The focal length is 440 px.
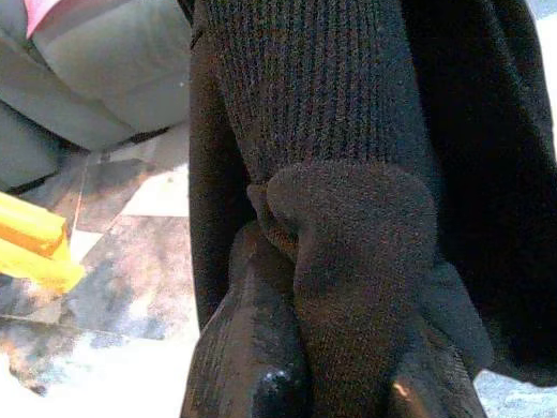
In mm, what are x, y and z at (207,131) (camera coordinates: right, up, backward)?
(-17, 18, -104)

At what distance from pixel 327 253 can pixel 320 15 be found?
0.041 m

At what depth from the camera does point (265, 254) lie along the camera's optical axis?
7.9 cm

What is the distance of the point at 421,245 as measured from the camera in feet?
0.200

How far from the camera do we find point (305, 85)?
0.236 feet

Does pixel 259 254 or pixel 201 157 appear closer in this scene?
pixel 259 254

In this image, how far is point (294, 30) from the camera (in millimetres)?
74

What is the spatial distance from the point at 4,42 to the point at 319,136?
102.0cm

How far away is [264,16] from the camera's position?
0.247ft

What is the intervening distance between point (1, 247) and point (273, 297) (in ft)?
2.640

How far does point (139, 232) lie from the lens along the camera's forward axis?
110.4cm

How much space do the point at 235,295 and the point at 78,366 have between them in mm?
1085

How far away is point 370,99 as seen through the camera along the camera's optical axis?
0.233 feet

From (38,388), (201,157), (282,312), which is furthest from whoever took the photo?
(38,388)

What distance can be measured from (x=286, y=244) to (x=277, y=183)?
0.034 ft

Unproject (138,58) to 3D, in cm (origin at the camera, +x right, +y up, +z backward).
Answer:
(-29.4, 31.5, -92.4)

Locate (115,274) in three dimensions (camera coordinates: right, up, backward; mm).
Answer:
(-405, -164, -1071)

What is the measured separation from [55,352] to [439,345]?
1162 millimetres

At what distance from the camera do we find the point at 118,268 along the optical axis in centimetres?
107.6

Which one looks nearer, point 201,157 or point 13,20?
point 201,157

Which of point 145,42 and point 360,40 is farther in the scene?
point 145,42

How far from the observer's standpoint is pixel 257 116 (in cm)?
7.7

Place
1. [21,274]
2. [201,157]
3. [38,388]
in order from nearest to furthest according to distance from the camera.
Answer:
1. [201,157]
2. [21,274]
3. [38,388]
